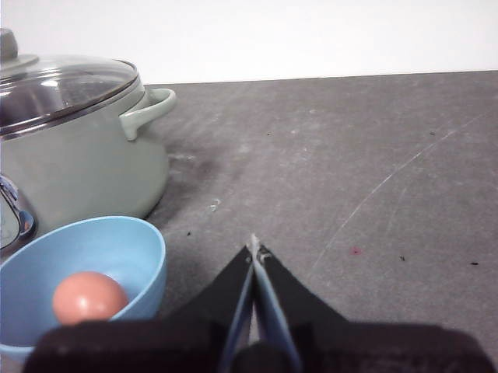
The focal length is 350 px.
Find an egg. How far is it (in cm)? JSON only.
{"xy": [87, 295], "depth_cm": 23.7}
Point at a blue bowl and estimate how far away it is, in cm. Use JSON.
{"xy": [123, 248], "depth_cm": 29.1}
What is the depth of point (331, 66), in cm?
72.8
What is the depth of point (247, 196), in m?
0.394
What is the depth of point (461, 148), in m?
0.428
